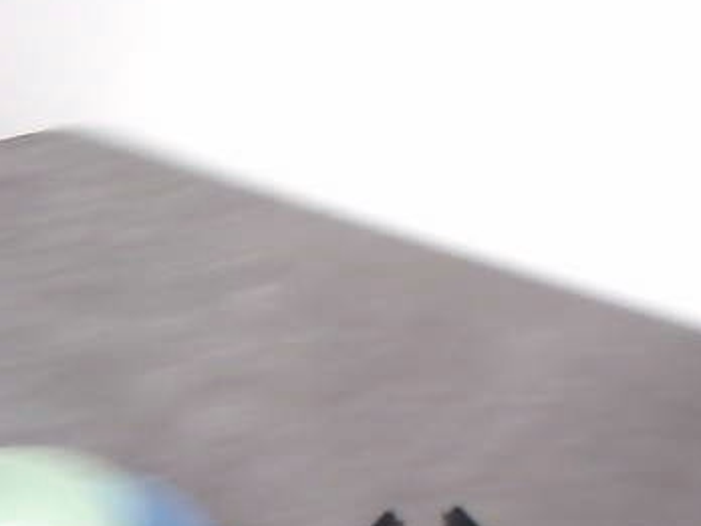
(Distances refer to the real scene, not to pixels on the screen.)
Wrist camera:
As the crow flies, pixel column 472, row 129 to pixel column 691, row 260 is 228 mm.
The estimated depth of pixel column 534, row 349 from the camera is 703 mm.
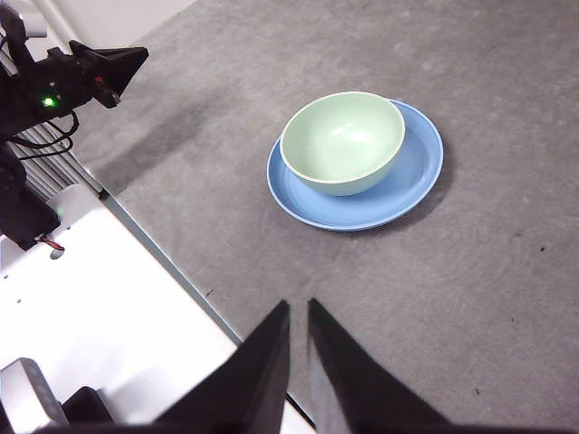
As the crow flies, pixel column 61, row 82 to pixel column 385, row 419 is 501 mm.
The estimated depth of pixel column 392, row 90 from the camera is 546 mm.
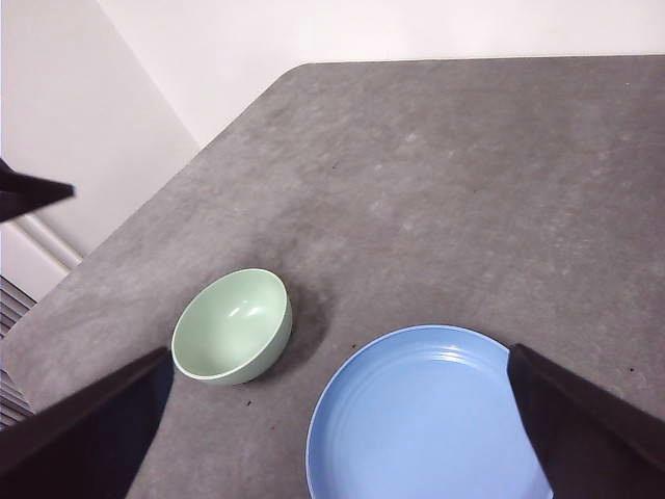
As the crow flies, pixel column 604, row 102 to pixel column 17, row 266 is 1410 mm.
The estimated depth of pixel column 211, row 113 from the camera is 1358 mm.
